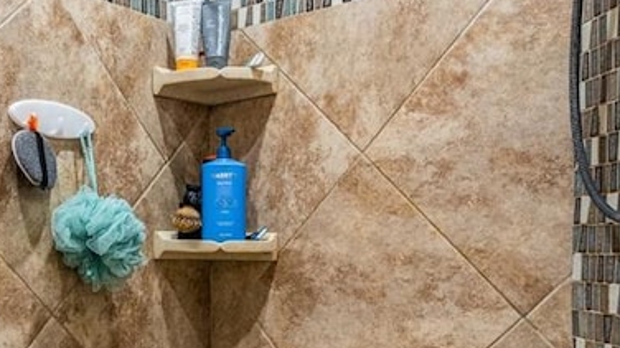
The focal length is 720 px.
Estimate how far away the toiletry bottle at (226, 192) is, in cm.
159.4
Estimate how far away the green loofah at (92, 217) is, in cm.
134.8
